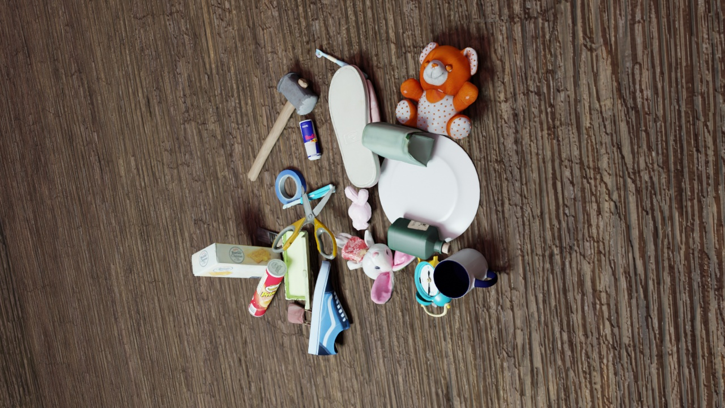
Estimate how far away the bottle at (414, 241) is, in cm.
109.9
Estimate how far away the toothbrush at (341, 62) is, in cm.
117.8
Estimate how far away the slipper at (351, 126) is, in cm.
115.8
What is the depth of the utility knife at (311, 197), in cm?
128.8
